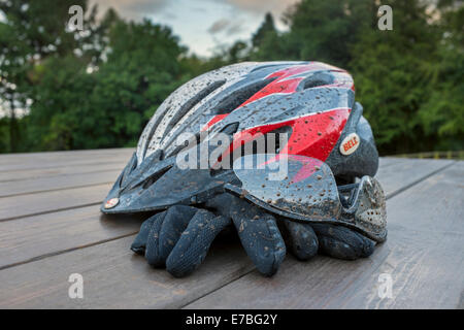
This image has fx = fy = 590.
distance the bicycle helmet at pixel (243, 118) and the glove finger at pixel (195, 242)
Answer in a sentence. Taking depth into account, the bicycle helmet at pixel (243, 118) and the glove finger at pixel (195, 242) are 189 millimetres apart.
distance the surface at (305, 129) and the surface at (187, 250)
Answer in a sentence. Taking depth into account, the surface at (305, 129) and the surface at (187, 250) are 211 millimetres apart.
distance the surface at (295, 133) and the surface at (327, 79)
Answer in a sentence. Taking depth into account, the surface at (295, 133) and the surface at (327, 79) are 132 millimetres apart.
